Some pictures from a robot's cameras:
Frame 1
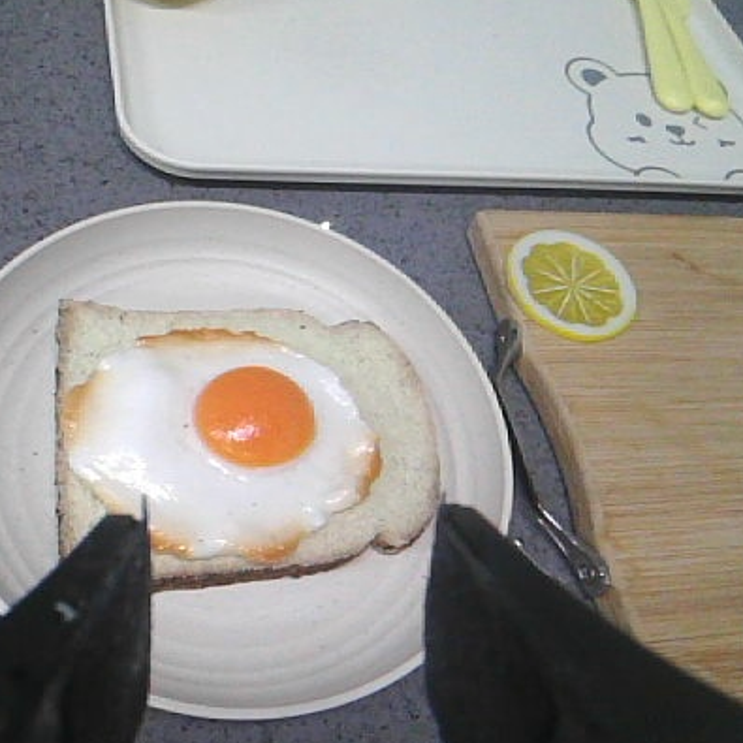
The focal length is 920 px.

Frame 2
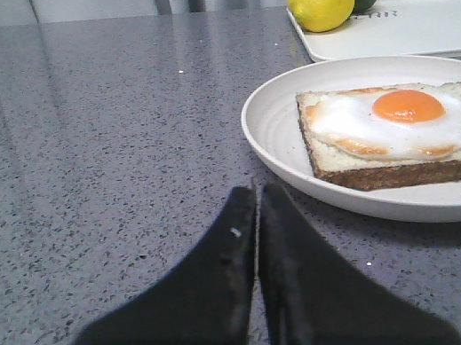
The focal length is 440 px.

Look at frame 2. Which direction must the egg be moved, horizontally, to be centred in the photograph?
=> left
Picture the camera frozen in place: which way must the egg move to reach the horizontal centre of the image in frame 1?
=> right
